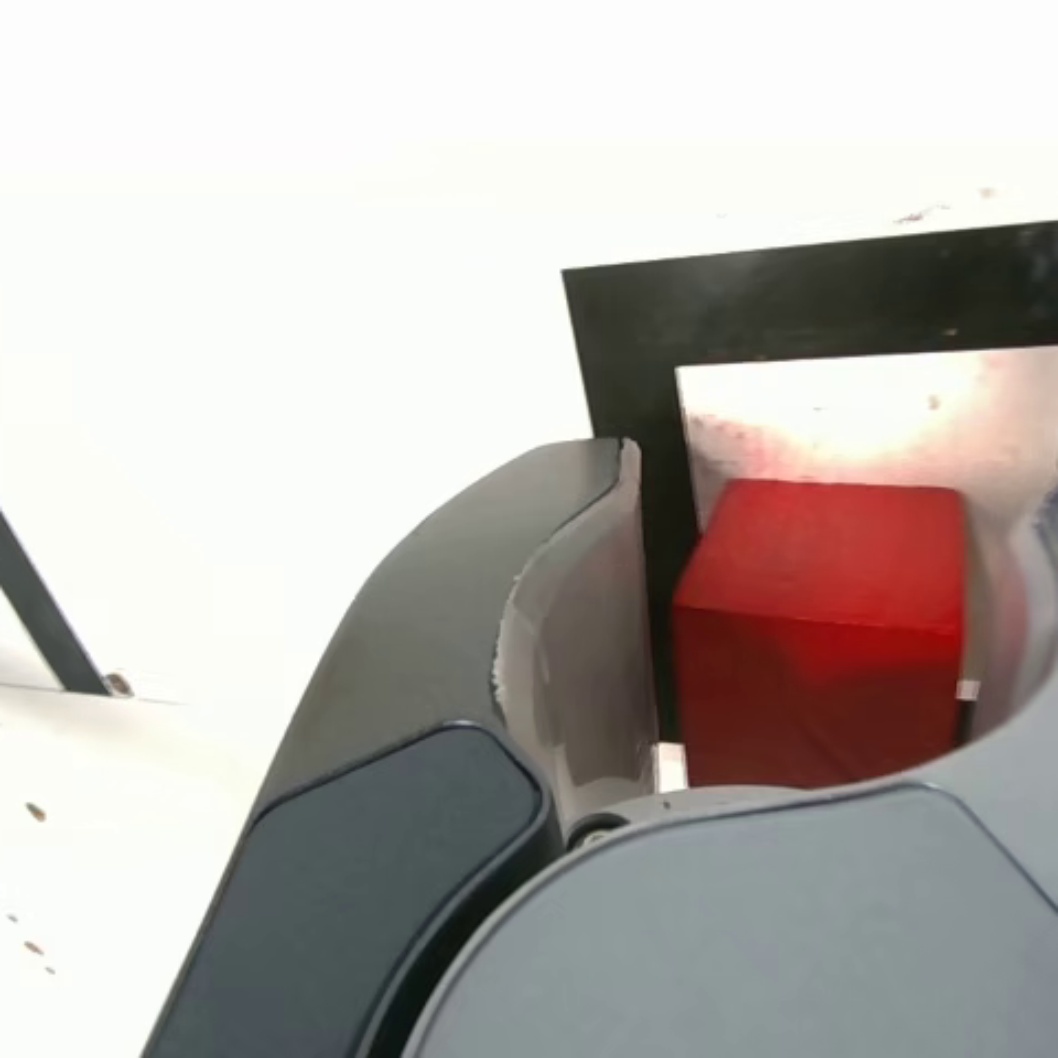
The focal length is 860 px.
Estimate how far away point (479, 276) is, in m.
0.150
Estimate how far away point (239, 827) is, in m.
0.270
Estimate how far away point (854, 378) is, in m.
0.140
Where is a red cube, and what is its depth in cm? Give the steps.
Position in the image: (827, 631)
Opposite edges: (674, 629), (961, 639)
Size in pixels = √((961 − 674)² + (639 − 629)²) = 287 px
Real size ≈ 3.9 cm
Distance from the camera = focal length × real size ÷ size in pixels = 860 × 3.9 ÷ 287 = 11.7 cm
